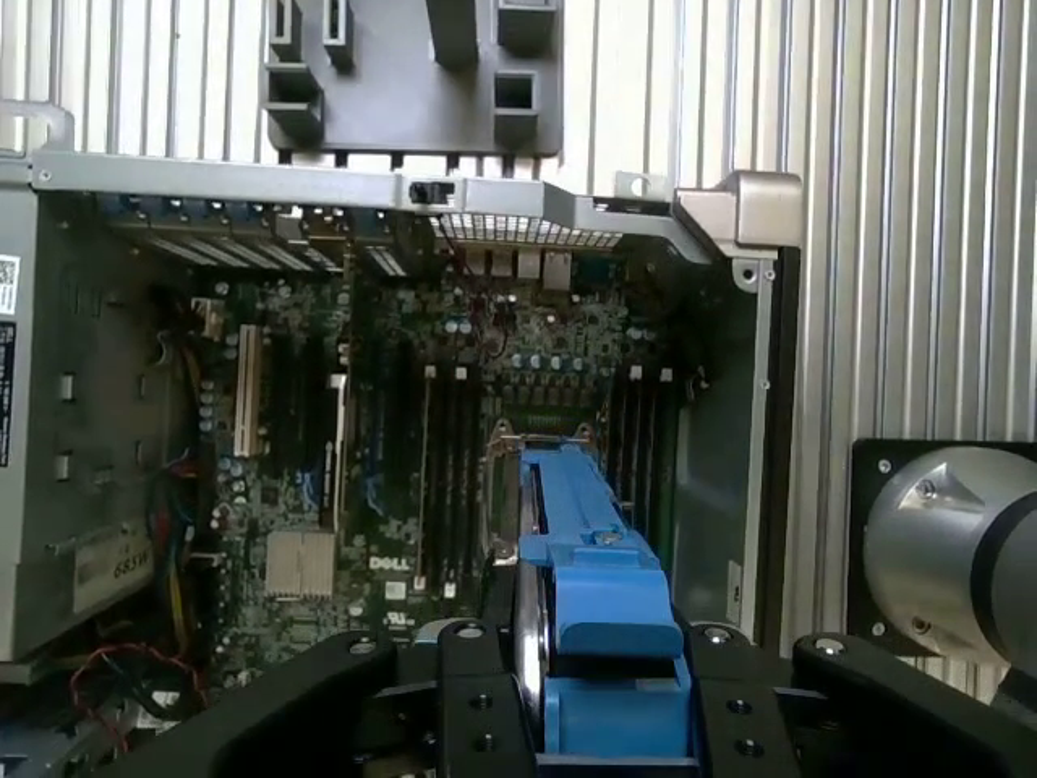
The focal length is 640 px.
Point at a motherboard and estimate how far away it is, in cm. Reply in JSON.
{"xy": [358, 388], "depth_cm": 38.4}
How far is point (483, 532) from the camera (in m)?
0.44
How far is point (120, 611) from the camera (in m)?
0.38
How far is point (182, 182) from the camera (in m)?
0.28
